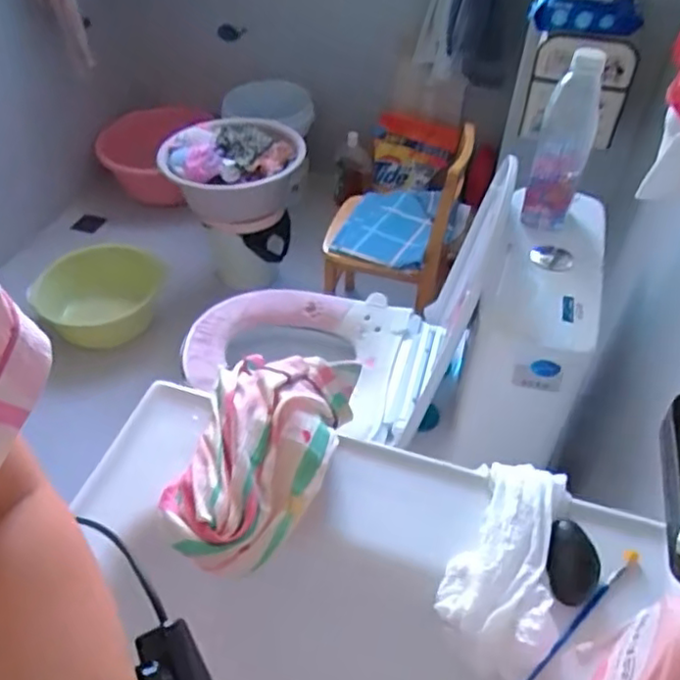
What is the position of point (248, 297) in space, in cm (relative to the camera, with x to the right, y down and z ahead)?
(-19.6, -9.1, 135.4)

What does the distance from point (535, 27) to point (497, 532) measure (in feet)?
3.32

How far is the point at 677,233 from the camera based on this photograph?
3.184 feet

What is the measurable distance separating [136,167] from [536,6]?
5.174ft

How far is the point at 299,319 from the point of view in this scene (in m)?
1.34

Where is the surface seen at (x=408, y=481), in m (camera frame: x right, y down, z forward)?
(0.059, 0.123, 0.557)

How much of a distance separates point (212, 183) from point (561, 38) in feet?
3.12

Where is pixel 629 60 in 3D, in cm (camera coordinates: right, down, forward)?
(52.6, -50.8, 115.5)

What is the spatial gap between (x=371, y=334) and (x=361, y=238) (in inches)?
18.11

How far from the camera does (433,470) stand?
0.56m

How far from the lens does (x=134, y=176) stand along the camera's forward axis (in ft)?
7.67

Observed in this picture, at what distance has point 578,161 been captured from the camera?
35.49 inches

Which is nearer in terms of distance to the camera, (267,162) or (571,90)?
(571,90)

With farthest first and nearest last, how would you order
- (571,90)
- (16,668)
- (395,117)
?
(395,117) > (571,90) > (16,668)

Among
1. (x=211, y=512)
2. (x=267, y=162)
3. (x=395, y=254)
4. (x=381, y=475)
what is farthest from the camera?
(x=267, y=162)

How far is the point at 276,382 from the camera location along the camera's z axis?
21.38 inches

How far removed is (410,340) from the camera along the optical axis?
1.29 meters

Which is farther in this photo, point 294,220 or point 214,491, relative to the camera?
point 294,220

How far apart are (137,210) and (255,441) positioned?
2.08 meters

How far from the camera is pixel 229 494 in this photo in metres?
0.48

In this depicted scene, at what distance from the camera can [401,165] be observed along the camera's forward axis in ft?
7.18

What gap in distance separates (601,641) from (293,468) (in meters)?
0.25

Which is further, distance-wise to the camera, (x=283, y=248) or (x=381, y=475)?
(x=283, y=248)
